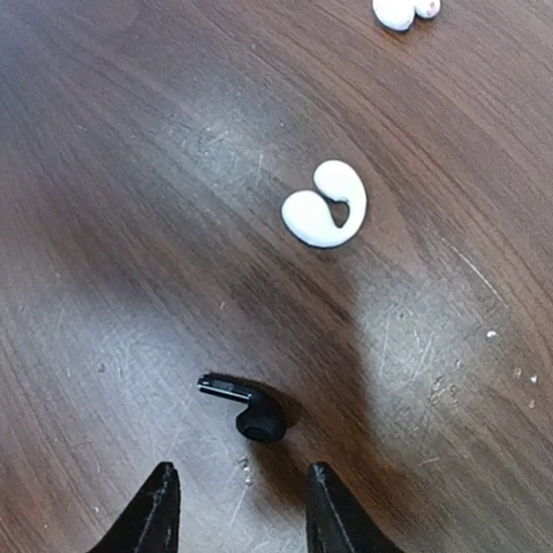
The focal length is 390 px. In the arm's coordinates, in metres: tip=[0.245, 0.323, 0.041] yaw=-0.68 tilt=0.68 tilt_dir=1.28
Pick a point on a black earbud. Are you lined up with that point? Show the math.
Black earbud: pixel (262, 423)
Where the gripper would land if lowered vertically: (266, 458)
Error right in the image: about 0.001 m
Error up in the image: about 0.013 m
Image right, in the arm's axes = (cos(yaw), sin(yaw)) = (cos(-0.68), sin(-0.68)) = (0.778, -0.629)
Image up, in the arm's axes = (-sin(yaw), cos(yaw)) = (0.629, 0.778)
Move = error right * image right + error up * image up = 0.001 * (0.778, -0.629) + 0.013 * (0.629, 0.778) = (0.009, 0.009) m
Goal = tip + move = (0.245, 0.323) + (0.009, 0.009) = (0.254, 0.332) m
Length of the move = sqrt(0.009^2 + 0.009^2) = 0.013 m
Lined up (within 0.02 m)? 0.013 < 0.02, so yes
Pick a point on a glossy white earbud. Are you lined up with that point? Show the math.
Glossy white earbud: pixel (305, 212)
Where the gripper would land if lowered vertically: (266, 458)
Error right in the image: about 0.017 m
Error up in the image: about 0.076 m
Image right, in the arm's axes = (cos(yaw), sin(yaw)) = (cos(-0.68), sin(-0.68)) = (0.778, -0.629)
Image up, in the arm's axes = (-sin(yaw), cos(yaw)) = (0.629, 0.778)
Move = error right * image right + error up * image up = 0.017 * (0.778, -0.629) + 0.076 * (0.629, 0.778) = (0.061, 0.048) m
Goal = tip + move = (0.245, 0.323) + (0.061, 0.048) = (0.306, 0.371) m
Length of the move = sqrt(0.061^2 + 0.048^2) = 0.078 m
Lined up (within 0.02 m)? 0.078 >= 0.02, so no
